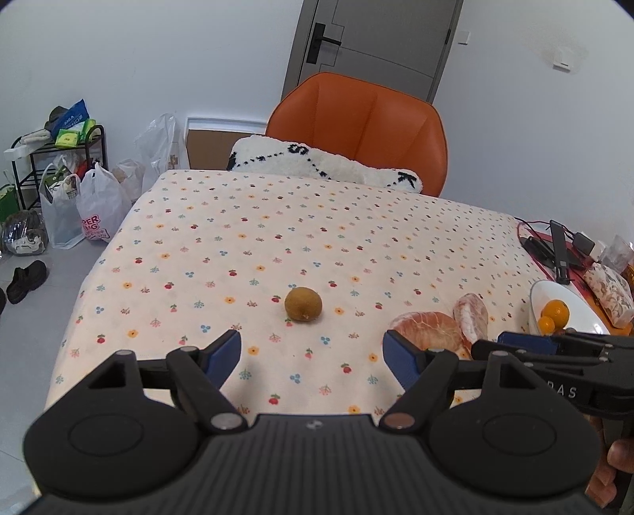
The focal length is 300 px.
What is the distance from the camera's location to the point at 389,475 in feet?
0.142

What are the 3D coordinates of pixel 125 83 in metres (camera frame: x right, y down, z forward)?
(-0.999, -0.960, 1.100)

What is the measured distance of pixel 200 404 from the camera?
6.5 cm

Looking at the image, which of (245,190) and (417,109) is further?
(417,109)

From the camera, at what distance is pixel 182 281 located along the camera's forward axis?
228 mm

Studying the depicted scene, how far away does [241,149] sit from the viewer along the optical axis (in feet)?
2.192

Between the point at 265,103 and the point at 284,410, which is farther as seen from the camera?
the point at 265,103

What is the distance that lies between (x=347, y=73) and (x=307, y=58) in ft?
0.774

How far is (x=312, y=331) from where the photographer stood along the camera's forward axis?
0.220m

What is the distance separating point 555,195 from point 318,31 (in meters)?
1.330

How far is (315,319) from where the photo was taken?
230mm

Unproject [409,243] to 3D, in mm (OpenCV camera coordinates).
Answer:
(118, -27, 352)

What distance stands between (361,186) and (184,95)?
1332 millimetres

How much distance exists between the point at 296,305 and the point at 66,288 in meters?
1.324

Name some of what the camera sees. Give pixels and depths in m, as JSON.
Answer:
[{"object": "kiwi", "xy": [302, 304], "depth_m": 0.214}, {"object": "tablecloth", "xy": [237, 246], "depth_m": 0.278}]

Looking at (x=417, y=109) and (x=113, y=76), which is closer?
(x=417, y=109)

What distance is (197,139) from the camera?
4.427ft

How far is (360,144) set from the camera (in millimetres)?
757
